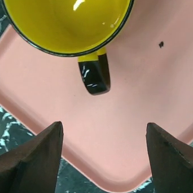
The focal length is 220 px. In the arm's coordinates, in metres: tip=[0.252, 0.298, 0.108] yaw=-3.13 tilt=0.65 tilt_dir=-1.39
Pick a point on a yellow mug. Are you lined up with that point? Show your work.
Yellow mug: pixel (64, 0)
Spot straight below the gripper: (116, 96)
Error right in the picture ≈ -0.047 m
Error up in the picture ≈ 0.096 m
Picture right, in the arm's axes = (cos(yaw), sin(yaw)) = (cos(-3.13), sin(-3.13)) = (-1.000, -0.012)
Picture up, in the arm's axes = (-sin(yaw), cos(yaw)) = (0.012, -1.000)
Move = error right × picture right + error up × picture up = -0.047 × (-1.000, -0.012) + 0.096 × (0.012, -1.000) = (0.048, -0.095) m
New position = tip + move = (0.252, 0.298) + (0.048, -0.095) = (0.300, 0.203) m
Distance to move = √(0.048² + (-0.095)²) = 0.106 m
Lined up (within 0.02 m)? 0.106 ≥ 0.02, so no
